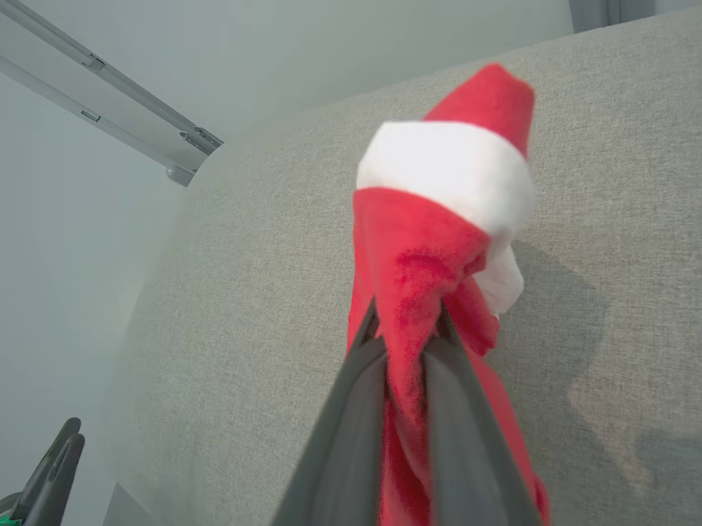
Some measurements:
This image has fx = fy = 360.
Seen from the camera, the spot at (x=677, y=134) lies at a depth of 7.1 inches.
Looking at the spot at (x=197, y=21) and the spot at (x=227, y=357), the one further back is the spot at (x=197, y=21).
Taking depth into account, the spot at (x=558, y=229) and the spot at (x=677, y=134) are 3.4 inches apart.
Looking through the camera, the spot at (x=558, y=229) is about 7.9 inches away.
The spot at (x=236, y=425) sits 12.6 inches from the camera.
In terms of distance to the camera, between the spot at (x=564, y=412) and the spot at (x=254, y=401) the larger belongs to the spot at (x=254, y=401).
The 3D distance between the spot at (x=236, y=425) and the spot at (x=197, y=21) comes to 28.6 inches.
